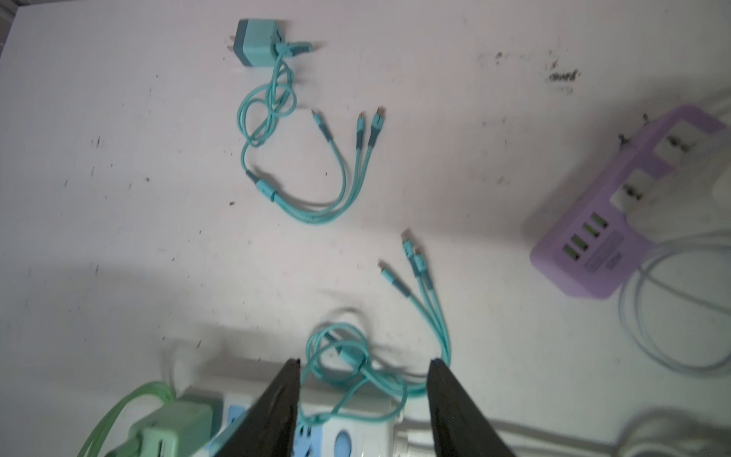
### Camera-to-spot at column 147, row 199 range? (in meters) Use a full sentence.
From the look of it, the spot at column 147, row 199 is 0.299 m from the camera.

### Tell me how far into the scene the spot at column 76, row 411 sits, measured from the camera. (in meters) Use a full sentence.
Seen from the camera, the spot at column 76, row 411 lies at a depth of 0.266 m.

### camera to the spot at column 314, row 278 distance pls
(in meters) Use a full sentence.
From the viewpoint of this photo, the spot at column 314, row 278 is 0.250 m away.

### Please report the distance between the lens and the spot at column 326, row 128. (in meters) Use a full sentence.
The depth of the spot at column 326, row 128 is 0.275 m.

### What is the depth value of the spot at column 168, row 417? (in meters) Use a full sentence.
The spot at column 168, row 417 lies at roughly 0.186 m from the camera.

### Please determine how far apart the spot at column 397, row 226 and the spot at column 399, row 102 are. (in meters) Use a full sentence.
The direct distance between the spot at column 397, row 226 and the spot at column 399, row 102 works out to 0.123 m.

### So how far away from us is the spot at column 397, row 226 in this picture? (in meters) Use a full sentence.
The depth of the spot at column 397, row 226 is 0.247 m.

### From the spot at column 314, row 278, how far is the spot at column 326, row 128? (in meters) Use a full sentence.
Measured in 3D, the distance from the spot at column 314, row 278 to the spot at column 326, row 128 is 0.148 m.

